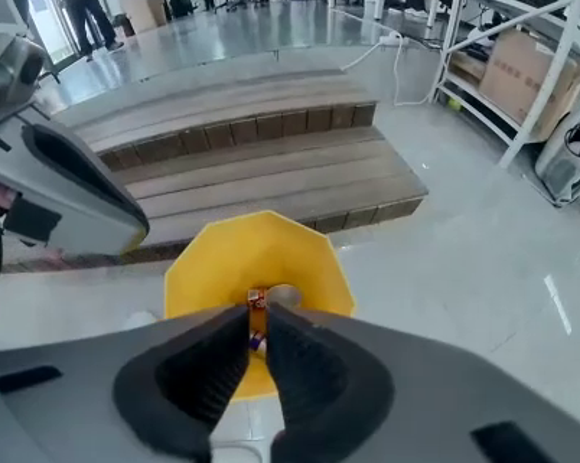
**Question:** Estimate how far the surface at x=306, y=245 lies from the point at x=231, y=260 in the physical scene. Report lengths in centimetres. Just the number.
**Answer:** 14.1

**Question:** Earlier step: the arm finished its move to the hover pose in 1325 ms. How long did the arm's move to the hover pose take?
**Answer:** 1325 ms

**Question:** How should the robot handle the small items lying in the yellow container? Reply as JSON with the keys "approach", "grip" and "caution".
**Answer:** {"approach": "come down from above through the open top", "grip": "close gently on one item at a time", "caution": "avoid hitting the container's sides"}

**Question:** Of the surface at x=155, y=310 and the point at x=231, y=260, is the latter farther from the camera?
**Answer:** no

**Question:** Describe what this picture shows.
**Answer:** A robot gripper is held over a yellow open-topped container with a few small items inside, on a shiny pale floor in front of wood-look steps, with shelving to the right.

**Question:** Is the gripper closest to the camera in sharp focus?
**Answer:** No, it looks blurry

